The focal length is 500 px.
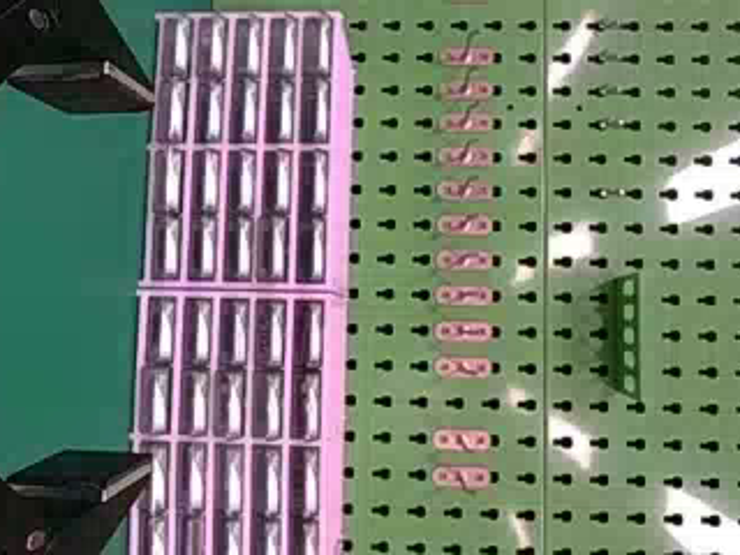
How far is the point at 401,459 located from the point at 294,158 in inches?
16.47

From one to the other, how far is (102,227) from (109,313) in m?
0.088

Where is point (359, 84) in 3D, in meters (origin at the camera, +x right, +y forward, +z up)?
(-0.014, 0.729, 0.281)

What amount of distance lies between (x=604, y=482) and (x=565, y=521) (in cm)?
8.0

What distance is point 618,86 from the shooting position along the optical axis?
2.294 ft

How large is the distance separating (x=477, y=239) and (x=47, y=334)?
0.512 metres

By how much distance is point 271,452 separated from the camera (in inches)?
21.59

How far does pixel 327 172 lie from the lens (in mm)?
566

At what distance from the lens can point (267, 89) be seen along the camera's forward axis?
0.581 metres

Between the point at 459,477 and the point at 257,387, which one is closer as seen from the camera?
the point at 257,387

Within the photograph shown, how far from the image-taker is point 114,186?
0.527 m

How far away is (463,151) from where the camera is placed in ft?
2.326

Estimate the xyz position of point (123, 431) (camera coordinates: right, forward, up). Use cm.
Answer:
(-26.4, 54.1, -16.5)

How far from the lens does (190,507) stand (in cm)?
54.7

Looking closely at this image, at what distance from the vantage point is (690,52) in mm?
696

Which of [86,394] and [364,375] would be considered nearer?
[86,394]

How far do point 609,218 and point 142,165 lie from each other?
0.606 m

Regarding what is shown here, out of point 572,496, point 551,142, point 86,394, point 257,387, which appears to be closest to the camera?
point 86,394

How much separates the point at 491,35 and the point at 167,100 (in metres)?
0.456

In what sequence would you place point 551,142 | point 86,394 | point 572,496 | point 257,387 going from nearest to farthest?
1. point 86,394
2. point 257,387
3. point 572,496
4. point 551,142

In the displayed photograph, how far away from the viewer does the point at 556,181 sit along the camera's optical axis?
2.281 ft

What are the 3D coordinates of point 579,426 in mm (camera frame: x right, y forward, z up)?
(284, 663, -202)

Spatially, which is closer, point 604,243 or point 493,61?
point 604,243
